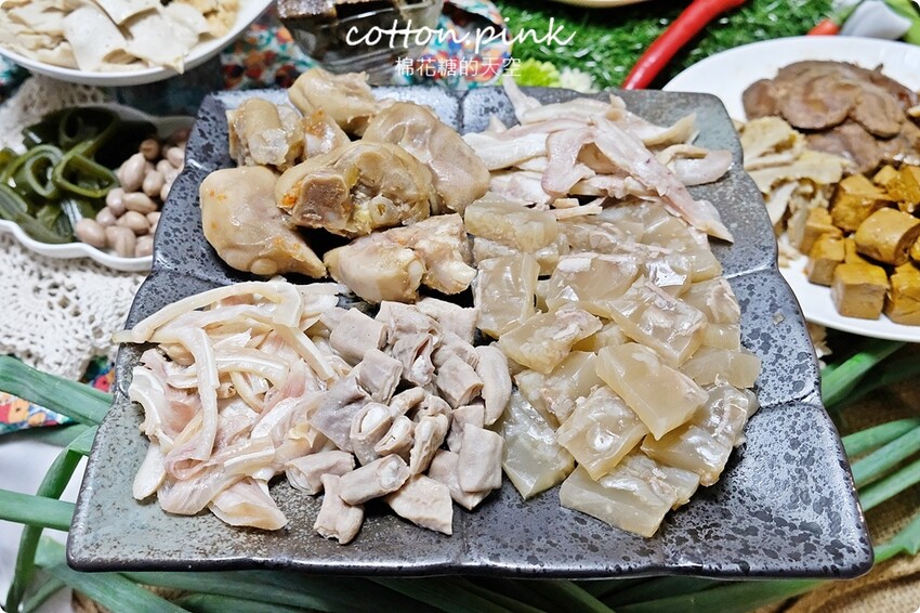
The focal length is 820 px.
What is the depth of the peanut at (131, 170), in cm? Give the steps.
Edges: (133, 154), (133, 191)
True size: about 1.8 cm
Size in pixels = 191 - 154 = 37 px
Depth = focal length * true size / size in pixels = 820 * 1.8 / 37 = 39.9 cm
